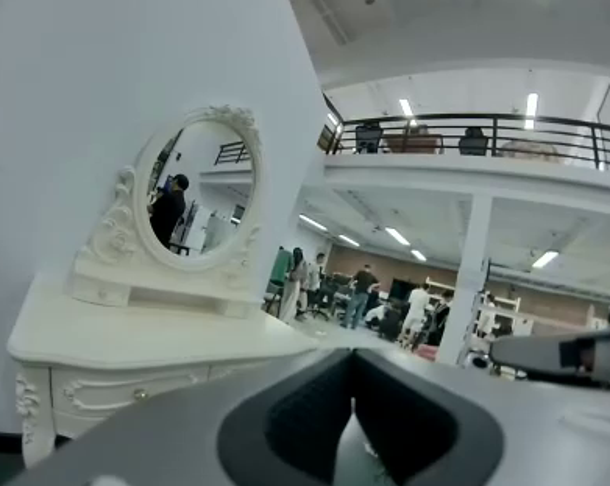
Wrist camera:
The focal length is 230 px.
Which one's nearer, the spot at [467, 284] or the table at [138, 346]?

the table at [138, 346]

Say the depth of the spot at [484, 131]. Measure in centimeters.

250.4 centimeters

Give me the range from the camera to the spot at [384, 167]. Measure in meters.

2.962 meters

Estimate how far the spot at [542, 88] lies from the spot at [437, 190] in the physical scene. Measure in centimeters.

334.9 centimeters

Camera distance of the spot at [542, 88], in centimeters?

238.1 centimeters

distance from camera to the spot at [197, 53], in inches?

28.1 inches

